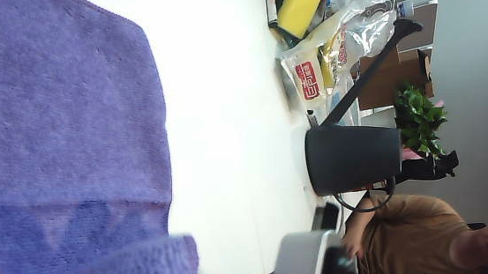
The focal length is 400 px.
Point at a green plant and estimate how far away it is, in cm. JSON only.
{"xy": [420, 119], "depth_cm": 132.9}
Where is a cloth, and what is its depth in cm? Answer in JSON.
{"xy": [48, 188], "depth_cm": 25.1}
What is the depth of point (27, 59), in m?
0.255
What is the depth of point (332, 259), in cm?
17.0
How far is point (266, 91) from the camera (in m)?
0.648
